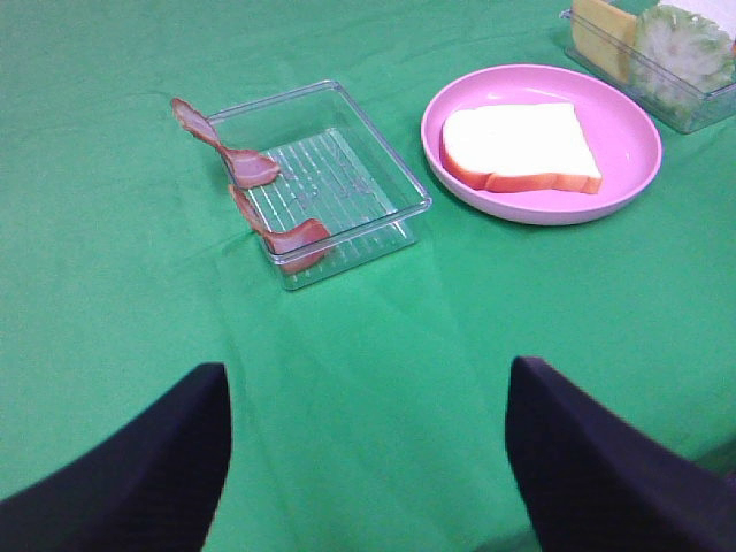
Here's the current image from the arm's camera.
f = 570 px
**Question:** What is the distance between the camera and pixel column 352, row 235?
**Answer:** 0.42 meters

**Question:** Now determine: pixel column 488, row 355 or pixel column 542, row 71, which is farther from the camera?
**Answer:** pixel column 542, row 71

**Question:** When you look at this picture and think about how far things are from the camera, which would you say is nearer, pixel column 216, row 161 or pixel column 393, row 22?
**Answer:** pixel column 216, row 161

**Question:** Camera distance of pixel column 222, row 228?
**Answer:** 0.49 meters

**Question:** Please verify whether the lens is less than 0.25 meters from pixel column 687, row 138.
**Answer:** no

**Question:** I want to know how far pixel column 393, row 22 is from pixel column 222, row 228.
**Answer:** 0.38 meters

